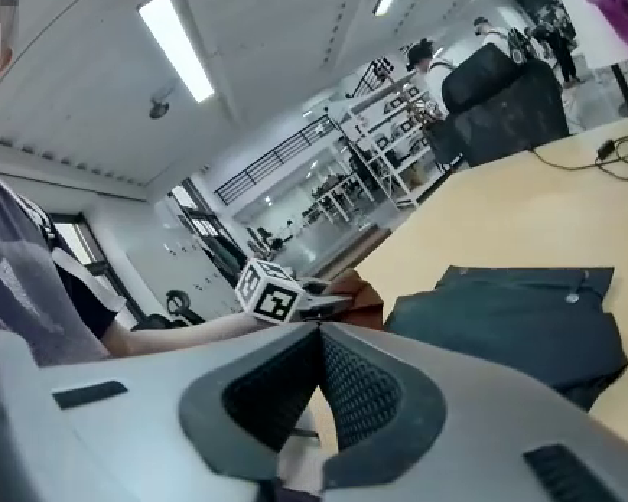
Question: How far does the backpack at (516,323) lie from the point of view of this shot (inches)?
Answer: 9 in

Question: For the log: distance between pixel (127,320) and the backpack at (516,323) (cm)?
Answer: 287 cm

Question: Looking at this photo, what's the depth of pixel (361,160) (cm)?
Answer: 356 cm

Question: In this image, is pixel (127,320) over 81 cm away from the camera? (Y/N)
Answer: Y

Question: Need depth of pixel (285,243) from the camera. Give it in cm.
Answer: 394 cm

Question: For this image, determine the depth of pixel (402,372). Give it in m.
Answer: 0.07 m

